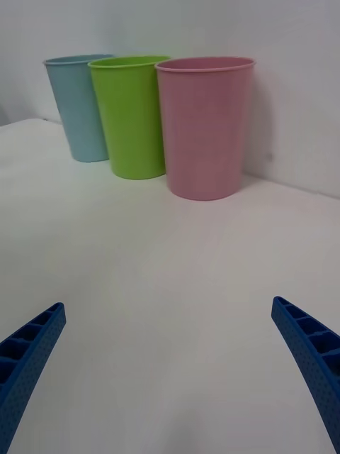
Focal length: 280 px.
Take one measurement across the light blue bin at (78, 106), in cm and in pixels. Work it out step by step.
Physical size ≈ 26.9 cm
Edge pixels: (77, 55), (77, 160)
Size in the image = 160 − 55 = 105 px
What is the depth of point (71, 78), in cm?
58.8
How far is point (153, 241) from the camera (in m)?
0.437
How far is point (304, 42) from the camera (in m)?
0.436
